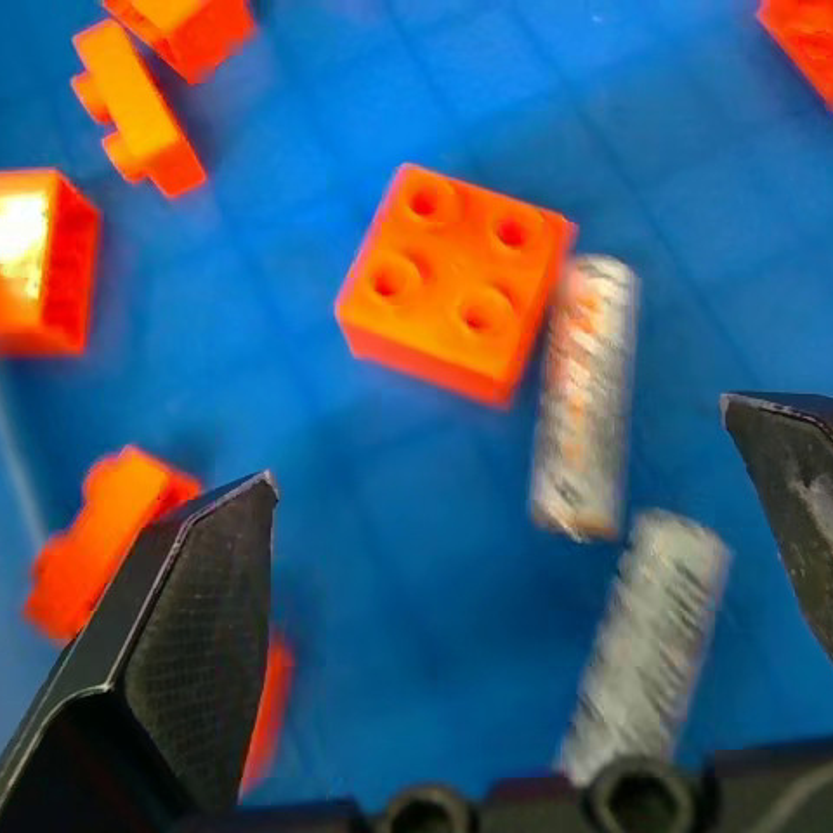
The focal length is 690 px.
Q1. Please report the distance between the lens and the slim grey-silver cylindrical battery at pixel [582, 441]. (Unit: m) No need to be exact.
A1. 0.11 metres.

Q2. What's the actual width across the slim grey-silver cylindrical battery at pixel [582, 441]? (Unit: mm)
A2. 16 millimetres.

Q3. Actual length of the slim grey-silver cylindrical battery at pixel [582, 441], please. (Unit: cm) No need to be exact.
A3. 5 centimetres.

